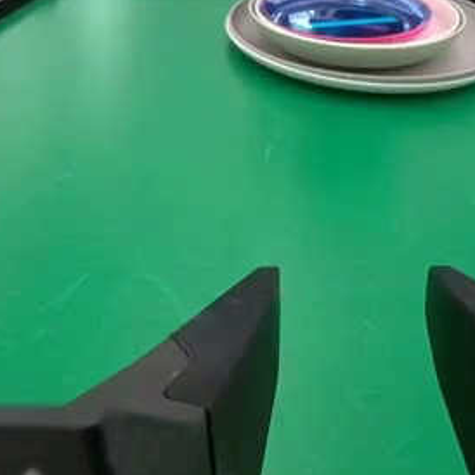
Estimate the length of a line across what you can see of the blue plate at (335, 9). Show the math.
Physical span ~ 15.4 cm
Edges: (260, 11), (429, 11)
Apparent span = 429 - 260 = 169 px
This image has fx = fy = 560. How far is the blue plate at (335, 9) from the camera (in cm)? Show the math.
Depth = focal length * physical span / apparent span = 560 * 15.4 / 169 = 51.0 cm
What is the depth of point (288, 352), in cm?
24.7
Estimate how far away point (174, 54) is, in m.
0.50
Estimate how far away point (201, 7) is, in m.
0.61
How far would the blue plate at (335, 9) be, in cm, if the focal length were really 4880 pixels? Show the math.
Depth = focal length * physical span / apparent span = 4880 * 15.4 / 169 = 444.7 cm
